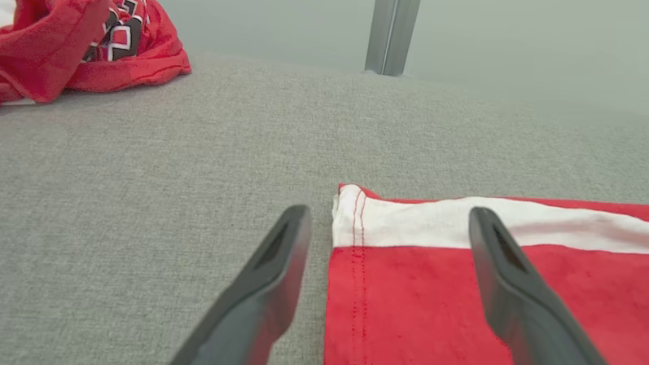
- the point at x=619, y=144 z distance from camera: 35 cm
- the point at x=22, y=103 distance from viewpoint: 30 cm
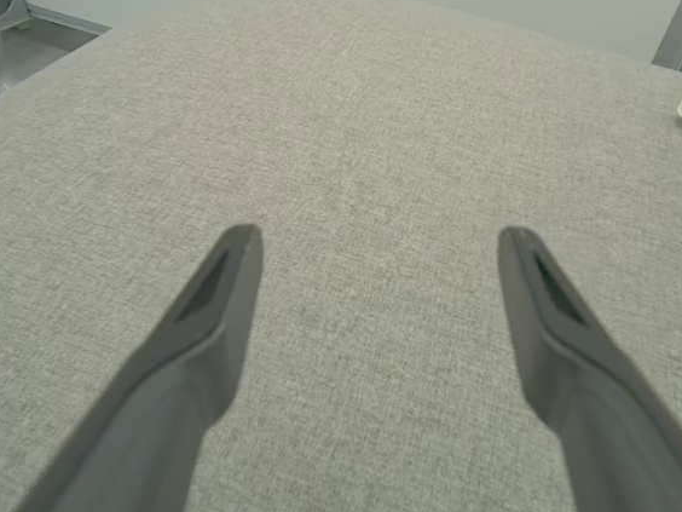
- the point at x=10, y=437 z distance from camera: 18 cm
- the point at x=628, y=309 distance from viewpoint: 22 cm
